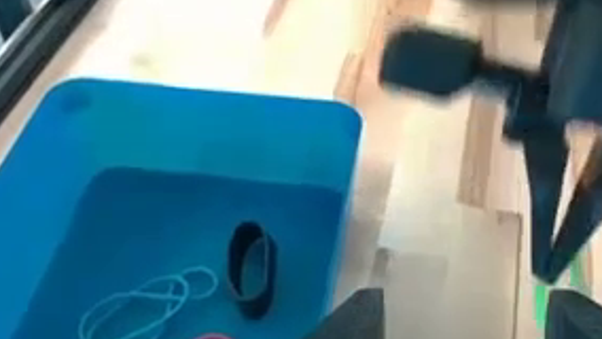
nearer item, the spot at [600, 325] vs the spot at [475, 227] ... the spot at [600, 325]
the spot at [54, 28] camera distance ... 0.56 m
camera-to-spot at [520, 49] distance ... 0.53 m
